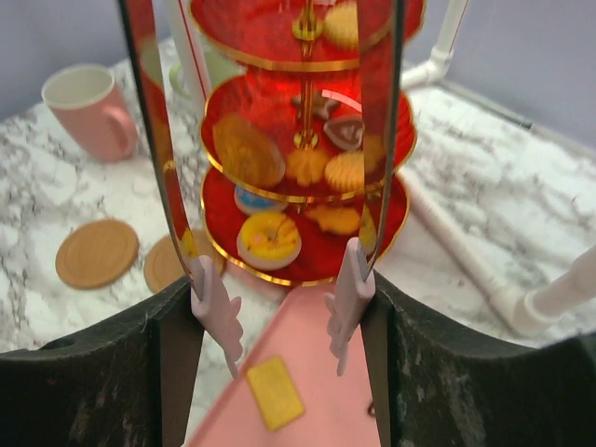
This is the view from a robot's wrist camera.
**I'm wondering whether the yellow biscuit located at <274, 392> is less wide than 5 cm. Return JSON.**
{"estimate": true}

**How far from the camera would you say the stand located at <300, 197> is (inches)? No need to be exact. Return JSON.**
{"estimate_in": 11}

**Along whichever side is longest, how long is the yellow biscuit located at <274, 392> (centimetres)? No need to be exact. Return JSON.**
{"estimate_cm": 6}

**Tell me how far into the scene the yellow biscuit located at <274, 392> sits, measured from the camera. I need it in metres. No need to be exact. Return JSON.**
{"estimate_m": 0.33}

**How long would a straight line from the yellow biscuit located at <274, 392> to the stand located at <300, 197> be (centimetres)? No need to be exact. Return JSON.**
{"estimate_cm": 18}

